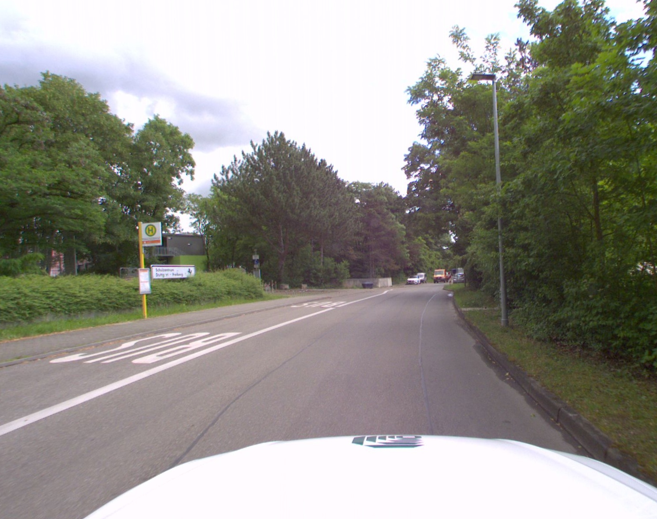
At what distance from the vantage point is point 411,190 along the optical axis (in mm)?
27135

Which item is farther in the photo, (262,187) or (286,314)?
(262,187)

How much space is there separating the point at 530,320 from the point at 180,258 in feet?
206

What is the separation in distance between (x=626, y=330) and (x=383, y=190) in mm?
57824

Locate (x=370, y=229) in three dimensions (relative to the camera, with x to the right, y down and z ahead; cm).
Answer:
(583, -385, 5512)

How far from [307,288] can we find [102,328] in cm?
2990

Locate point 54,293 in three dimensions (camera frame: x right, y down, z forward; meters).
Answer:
(-8.26, 1.06, 14.22)

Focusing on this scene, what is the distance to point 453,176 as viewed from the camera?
1116 cm

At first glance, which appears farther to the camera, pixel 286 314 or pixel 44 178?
pixel 44 178

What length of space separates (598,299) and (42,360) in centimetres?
969

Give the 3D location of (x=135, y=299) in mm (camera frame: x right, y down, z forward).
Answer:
(-7106, 1504, 17040)

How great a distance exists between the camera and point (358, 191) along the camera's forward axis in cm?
6423

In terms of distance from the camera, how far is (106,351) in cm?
935

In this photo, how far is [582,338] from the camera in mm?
6389

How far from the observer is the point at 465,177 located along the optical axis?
1090 centimetres

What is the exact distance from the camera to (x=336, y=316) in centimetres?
1563

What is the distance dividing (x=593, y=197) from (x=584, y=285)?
56.3 inches

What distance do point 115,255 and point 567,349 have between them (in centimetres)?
4822

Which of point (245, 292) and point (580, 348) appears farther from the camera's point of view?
point (245, 292)

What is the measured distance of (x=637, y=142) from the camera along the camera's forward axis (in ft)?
15.6

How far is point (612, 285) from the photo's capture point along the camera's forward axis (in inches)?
221

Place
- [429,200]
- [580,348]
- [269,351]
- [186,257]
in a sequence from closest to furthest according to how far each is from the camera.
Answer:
[580,348], [269,351], [429,200], [186,257]

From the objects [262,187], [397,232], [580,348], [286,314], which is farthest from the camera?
[397,232]
